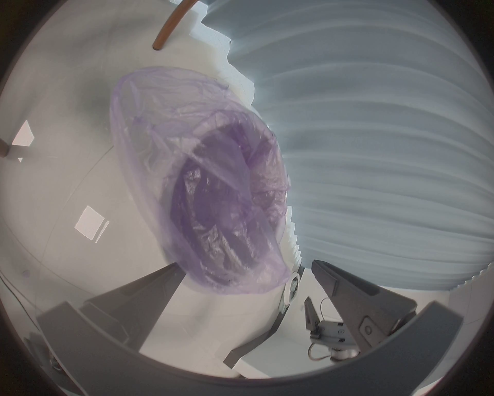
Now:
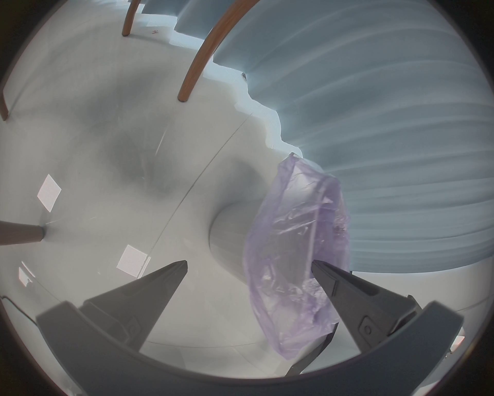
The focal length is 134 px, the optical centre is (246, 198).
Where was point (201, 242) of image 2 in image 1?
[131, 186]
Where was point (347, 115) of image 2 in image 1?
[321, 98]
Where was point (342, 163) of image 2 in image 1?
[308, 150]
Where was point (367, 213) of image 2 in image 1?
[326, 210]
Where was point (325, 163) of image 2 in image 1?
[291, 146]
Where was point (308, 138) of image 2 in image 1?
[279, 116]
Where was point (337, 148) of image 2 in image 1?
[306, 134]
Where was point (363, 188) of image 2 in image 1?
[326, 182]
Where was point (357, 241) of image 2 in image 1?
[312, 238]
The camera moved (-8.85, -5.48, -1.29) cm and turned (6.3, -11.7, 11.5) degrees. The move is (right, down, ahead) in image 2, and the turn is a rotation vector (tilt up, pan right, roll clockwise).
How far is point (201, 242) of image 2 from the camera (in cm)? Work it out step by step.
Same point in image 1: (131, 186)
Lens distortion: too large to triangulate
Depth by eye ≈ 28.8 cm
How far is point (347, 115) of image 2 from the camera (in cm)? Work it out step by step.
Same point in image 1: (321, 98)
Lens distortion: too large to triangulate
Depth by eye ≈ 31.8 cm
